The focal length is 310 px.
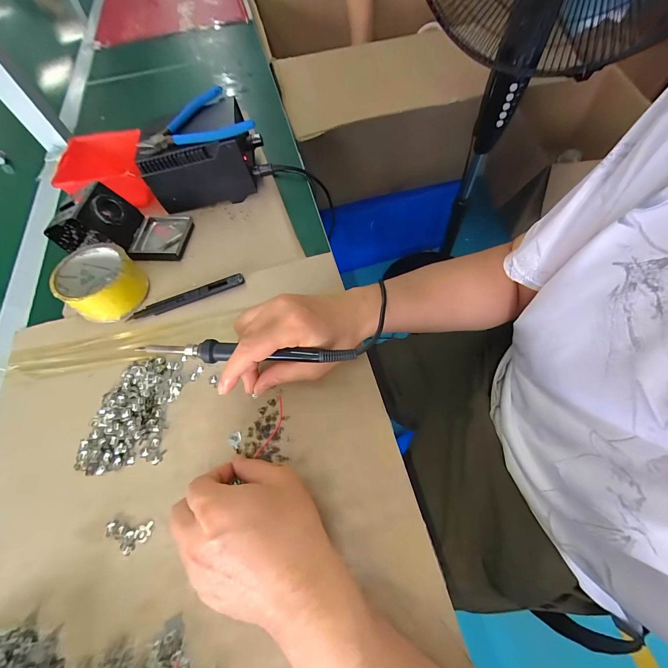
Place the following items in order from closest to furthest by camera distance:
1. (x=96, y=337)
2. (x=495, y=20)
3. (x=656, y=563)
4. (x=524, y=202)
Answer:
(x=656, y=563)
(x=96, y=337)
(x=495, y=20)
(x=524, y=202)

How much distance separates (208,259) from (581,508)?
47.8 cm

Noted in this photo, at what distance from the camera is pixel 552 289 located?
0.969 feet

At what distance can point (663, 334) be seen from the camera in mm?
193

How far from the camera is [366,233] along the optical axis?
120.2 cm

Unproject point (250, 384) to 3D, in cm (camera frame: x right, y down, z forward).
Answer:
(-8.6, 5.1, 32.0)

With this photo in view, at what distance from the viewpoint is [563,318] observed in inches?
10.74

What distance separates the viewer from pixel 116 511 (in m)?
0.285

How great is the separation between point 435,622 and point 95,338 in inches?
17.44

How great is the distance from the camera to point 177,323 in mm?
379

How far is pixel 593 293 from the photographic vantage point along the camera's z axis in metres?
0.243

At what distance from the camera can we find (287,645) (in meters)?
0.192

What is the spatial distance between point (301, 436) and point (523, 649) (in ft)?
1.226

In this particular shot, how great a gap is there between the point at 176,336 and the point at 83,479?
0.540ft

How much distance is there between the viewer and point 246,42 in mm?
719

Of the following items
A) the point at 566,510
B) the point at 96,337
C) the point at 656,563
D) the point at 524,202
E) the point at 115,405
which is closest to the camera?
the point at 656,563

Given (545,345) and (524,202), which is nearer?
(545,345)

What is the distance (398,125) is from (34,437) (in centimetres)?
82.4

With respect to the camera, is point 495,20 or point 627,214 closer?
point 627,214

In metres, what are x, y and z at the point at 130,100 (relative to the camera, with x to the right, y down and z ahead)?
(-0.526, -0.602, 0.806)

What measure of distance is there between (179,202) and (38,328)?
24.1 cm

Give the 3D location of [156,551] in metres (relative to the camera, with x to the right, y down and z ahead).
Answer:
(-0.153, 0.188, 0.270)

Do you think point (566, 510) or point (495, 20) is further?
point (495, 20)
